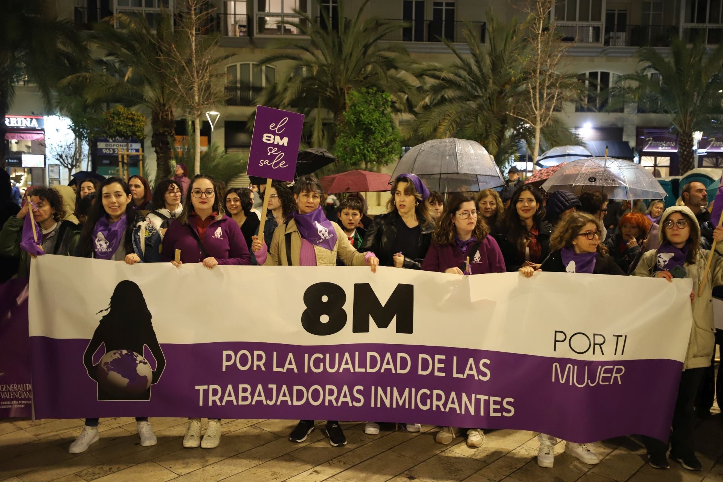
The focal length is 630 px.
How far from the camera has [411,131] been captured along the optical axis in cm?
2236

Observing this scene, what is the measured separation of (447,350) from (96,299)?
2.31 metres

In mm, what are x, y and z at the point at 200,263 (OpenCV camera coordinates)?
(-1057, 150, 4168)

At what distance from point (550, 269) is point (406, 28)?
102 feet

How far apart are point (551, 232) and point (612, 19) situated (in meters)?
33.2

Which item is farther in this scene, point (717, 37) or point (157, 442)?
point (717, 37)

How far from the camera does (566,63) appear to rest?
95.1 feet

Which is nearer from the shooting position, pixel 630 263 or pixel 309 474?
pixel 309 474

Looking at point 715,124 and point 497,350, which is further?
point 715,124

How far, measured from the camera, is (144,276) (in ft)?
13.6

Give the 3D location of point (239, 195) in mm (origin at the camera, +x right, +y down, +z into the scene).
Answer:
(-1260, -469, 6562)

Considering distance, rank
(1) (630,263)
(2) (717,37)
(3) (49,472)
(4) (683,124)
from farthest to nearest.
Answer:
(2) (717,37)
(4) (683,124)
(1) (630,263)
(3) (49,472)

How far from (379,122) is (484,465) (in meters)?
17.2

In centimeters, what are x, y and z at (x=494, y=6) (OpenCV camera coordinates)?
(676, -1193, 3225)

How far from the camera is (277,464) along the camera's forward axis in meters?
4.13

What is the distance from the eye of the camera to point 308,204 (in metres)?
4.53

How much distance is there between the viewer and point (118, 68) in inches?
1011

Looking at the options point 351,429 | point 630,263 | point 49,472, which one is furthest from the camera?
point 630,263

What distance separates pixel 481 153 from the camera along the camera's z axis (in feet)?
23.3

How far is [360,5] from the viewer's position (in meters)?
31.7

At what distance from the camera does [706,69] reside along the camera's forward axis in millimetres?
23719

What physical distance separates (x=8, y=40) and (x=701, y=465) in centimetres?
2147

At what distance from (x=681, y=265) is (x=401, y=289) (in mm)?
1898
